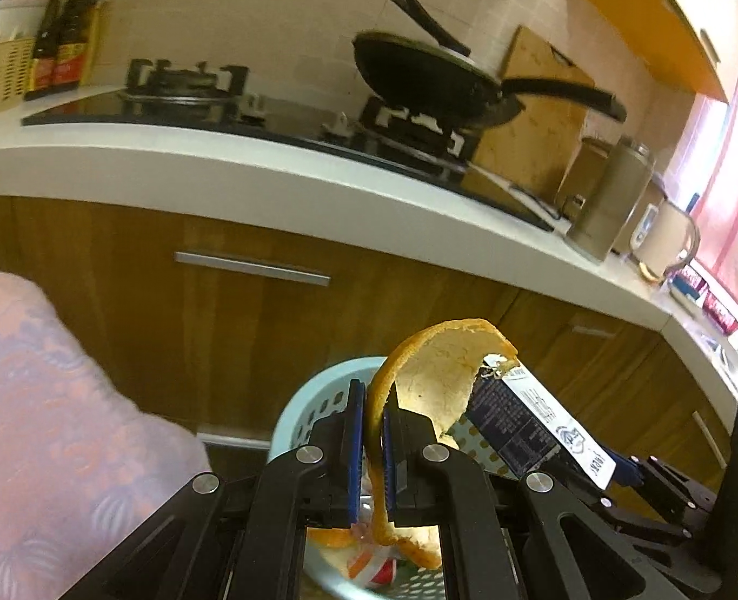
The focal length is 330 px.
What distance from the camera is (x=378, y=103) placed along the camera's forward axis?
48.5 cm

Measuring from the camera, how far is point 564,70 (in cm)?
64.9

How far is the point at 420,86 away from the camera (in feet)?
1.305

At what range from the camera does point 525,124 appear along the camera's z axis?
0.721m

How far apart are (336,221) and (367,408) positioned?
7.39 inches

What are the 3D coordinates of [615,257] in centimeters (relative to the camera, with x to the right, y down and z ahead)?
(53.7, -9.7, 57.9)

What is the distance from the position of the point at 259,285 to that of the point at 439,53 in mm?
363

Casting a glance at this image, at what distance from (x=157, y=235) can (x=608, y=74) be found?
1.220m

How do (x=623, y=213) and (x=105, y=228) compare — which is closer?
(x=105, y=228)

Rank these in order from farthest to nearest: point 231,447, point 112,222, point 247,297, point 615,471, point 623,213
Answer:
1. point 231,447
2. point 623,213
3. point 247,297
4. point 112,222
5. point 615,471

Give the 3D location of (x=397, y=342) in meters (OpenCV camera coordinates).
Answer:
(0.033, 0.050, 0.386)

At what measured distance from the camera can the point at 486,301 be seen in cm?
36.8

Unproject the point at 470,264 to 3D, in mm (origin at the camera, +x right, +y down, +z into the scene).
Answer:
(97, -34, 309)

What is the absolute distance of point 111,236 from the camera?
236mm

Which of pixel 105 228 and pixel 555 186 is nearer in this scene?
pixel 105 228

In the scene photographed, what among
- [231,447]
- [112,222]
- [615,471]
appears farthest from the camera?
[231,447]

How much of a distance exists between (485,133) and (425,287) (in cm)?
60.6

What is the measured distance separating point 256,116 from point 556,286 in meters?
0.389

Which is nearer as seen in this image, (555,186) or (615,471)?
(615,471)

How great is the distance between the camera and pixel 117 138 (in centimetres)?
19.5

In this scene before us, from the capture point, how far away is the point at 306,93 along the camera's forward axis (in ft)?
2.167

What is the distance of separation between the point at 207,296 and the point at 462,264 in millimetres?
249

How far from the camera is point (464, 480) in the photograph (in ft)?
0.211
